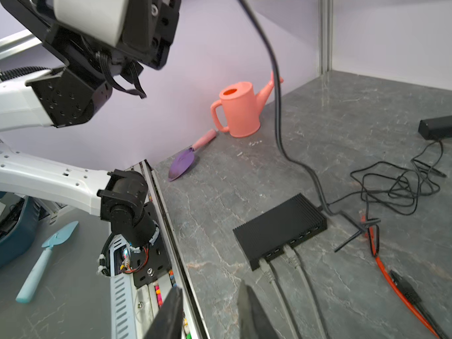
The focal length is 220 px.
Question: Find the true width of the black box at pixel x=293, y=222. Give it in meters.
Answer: about 0.064 meters

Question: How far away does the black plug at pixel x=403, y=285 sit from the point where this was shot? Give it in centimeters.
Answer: about 27.1 centimeters

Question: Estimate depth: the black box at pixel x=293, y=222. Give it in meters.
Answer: about 0.366 meters

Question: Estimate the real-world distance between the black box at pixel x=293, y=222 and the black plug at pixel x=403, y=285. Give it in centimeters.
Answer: about 14.6 centimeters

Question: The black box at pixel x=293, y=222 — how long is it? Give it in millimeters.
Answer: about 138 millimeters

